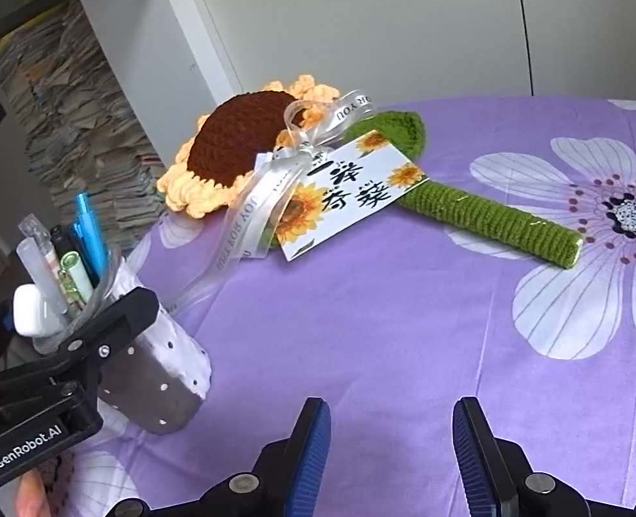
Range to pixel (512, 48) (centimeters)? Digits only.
50.1
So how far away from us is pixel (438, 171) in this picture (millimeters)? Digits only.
313
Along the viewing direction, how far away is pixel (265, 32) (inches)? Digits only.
24.9
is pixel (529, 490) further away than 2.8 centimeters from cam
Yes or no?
yes
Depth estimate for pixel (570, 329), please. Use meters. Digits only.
0.171
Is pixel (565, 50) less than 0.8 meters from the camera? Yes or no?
yes
